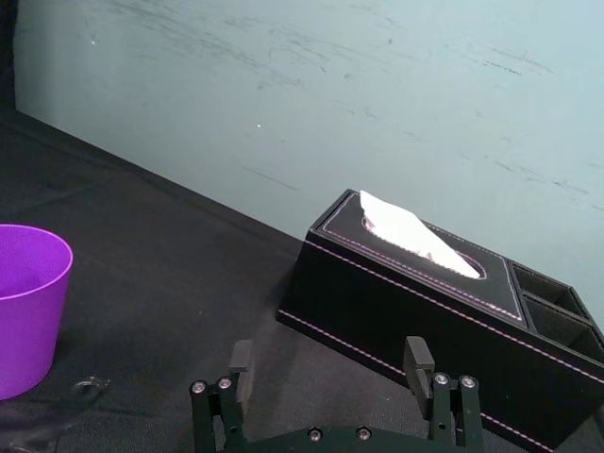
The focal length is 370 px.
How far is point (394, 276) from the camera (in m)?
0.271
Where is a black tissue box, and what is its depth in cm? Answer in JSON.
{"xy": [425, 312], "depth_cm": 27.3}
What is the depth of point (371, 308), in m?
0.288
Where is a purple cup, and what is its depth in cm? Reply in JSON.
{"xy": [28, 312], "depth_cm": 17.2}
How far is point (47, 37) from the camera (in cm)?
78.6
